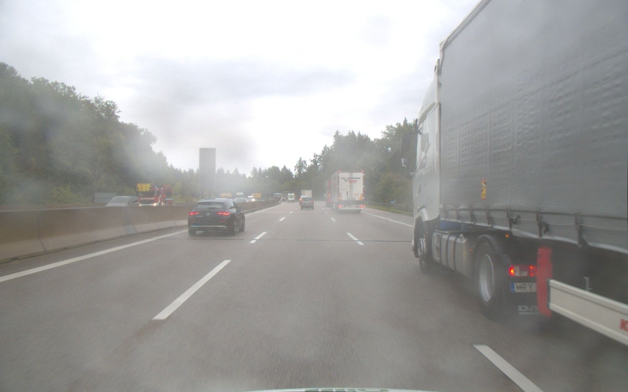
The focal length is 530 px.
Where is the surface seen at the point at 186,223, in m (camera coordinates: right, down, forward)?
(-4.60, 1.02, 18.37)

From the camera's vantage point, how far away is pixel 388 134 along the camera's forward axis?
49897 mm

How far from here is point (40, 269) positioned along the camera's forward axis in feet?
35.3

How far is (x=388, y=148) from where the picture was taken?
50113 mm

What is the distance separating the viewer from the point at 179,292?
8376 mm

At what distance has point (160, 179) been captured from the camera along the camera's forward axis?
64053 millimetres

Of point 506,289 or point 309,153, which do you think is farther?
point 309,153

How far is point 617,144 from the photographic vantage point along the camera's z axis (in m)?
3.98

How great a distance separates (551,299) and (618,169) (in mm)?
1754

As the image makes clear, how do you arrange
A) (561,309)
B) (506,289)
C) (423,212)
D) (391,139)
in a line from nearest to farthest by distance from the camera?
(561,309)
(506,289)
(423,212)
(391,139)

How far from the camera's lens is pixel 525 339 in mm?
5474

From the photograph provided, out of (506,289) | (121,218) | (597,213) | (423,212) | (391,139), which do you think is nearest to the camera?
(597,213)

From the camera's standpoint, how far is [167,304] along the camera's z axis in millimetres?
7422

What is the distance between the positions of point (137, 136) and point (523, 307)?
6265 cm

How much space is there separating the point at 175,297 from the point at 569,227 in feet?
18.3

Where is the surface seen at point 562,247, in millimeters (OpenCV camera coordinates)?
(2260, 485, 4902)

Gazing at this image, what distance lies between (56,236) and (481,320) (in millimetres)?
11345

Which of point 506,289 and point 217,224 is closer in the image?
point 506,289

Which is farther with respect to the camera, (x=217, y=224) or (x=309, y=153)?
(x=309, y=153)

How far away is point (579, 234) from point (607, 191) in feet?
1.64

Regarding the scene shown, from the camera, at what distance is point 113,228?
17197 millimetres

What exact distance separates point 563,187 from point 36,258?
11.3 m

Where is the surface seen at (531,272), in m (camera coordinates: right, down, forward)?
(2.18, 0.79, 5.44)
